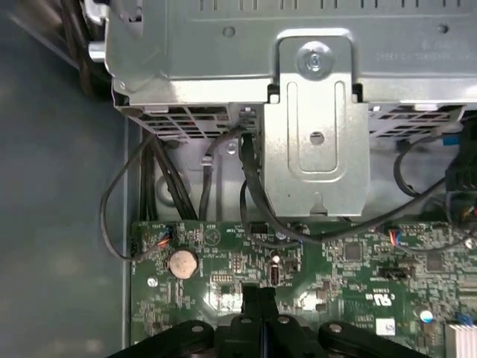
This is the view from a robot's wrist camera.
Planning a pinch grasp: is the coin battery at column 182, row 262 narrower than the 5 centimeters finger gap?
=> yep
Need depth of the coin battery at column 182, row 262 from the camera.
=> Close to 0.211 meters.
